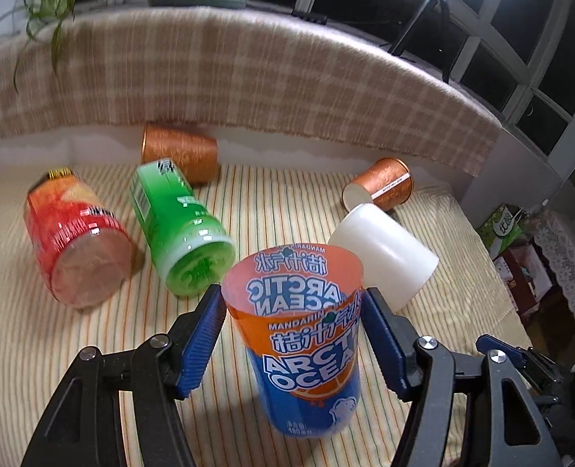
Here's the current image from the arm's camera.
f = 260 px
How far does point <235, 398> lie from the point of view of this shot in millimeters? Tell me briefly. Somewhere near 160 millimeters.
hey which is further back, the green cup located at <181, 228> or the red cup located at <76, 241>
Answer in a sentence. The green cup is further away.
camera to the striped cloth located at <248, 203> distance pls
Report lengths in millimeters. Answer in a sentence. The striped cloth located at <248, 203> sits about 290 millimeters away.
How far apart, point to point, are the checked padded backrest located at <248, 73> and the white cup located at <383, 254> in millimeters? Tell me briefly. Somewhere around 212 millimeters.
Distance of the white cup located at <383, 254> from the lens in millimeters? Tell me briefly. Around 192 millimeters.
